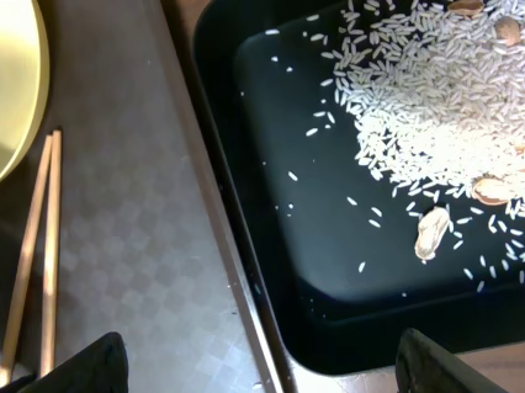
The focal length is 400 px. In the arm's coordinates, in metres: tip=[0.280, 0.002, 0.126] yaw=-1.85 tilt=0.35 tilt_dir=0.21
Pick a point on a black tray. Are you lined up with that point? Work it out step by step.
Black tray: pixel (346, 309)
Where the gripper would land: (295, 253)
Gap right in the image ~ 0.030 m
Gap up in the image ~ -0.032 m
Image right, in the arm's axes = (cos(yaw), sin(yaw)) = (cos(-1.85), sin(-1.85)) = (-0.276, -0.961)
Image up, in the arm's axes = (-sin(yaw), cos(yaw)) = (0.961, -0.276)
Move = gap right * image right + gap up * image up = 0.030 * (-0.276, -0.961) + (-0.032) * (0.961, -0.276) = (-0.039, -0.020) m
New position = tip + move = (0.280, 0.002) + (-0.039, -0.020) = (0.241, -0.018) m
Distance to move = sqrt((-0.039)**2 + (-0.020)**2) = 0.044 m
Lined up (within 0.02 m)? 0.044 >= 0.02, so no
